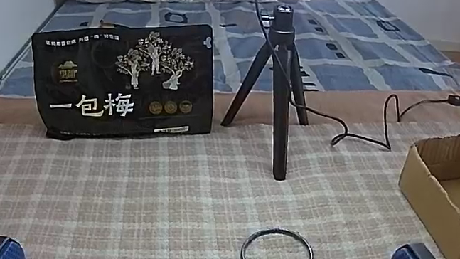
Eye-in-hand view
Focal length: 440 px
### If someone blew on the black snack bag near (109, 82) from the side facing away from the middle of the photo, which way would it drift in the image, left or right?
Right

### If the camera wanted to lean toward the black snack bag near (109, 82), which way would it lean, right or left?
Left

